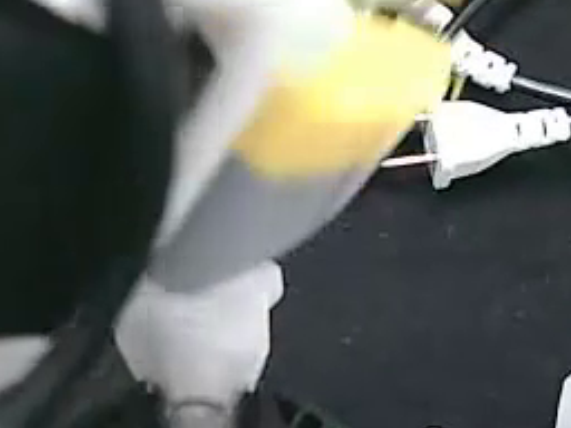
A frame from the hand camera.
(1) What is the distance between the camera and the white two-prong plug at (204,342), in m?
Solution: 0.126 meters
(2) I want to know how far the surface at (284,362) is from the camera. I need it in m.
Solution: 0.242 meters
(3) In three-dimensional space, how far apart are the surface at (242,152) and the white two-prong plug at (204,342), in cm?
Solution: 4.7 centimeters
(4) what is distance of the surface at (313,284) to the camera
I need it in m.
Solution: 0.253 meters
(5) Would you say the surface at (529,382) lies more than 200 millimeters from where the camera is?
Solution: Yes
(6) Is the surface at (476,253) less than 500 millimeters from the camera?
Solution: Yes
